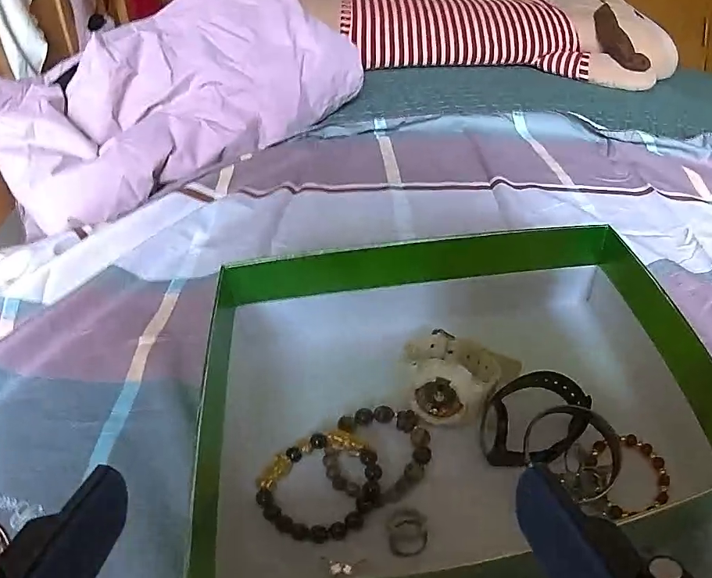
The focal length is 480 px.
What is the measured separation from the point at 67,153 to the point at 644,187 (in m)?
0.679

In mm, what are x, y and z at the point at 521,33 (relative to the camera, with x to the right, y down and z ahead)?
(355, -542, 872)

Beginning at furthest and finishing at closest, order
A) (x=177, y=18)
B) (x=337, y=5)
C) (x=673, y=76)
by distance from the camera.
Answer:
(x=673, y=76)
(x=337, y=5)
(x=177, y=18)

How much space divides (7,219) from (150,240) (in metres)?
0.284

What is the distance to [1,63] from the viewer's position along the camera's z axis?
0.484 m

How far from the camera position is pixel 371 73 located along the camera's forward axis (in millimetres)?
903

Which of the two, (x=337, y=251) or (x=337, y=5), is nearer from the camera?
(x=337, y=251)

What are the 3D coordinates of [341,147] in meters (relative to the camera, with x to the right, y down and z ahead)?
(-0.016, -0.182, 0.599)

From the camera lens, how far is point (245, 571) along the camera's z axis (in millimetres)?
211

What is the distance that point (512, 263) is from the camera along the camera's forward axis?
12.61 inches

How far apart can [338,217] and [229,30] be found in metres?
0.363

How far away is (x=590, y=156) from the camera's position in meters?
0.561

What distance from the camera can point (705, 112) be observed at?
2.512 ft

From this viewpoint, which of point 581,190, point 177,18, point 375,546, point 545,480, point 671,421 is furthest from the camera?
point 177,18

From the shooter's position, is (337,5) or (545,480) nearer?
(545,480)

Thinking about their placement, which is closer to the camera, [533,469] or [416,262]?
[533,469]

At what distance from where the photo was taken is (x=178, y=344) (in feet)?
1.133

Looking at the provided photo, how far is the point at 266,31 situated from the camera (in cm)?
61.2

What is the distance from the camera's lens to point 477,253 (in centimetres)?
31.3

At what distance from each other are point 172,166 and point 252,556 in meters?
0.444

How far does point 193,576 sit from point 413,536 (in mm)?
118

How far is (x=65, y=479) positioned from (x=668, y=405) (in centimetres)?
39.0

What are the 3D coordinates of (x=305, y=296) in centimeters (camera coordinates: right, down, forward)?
(-3.4, 0.5, 31.9)
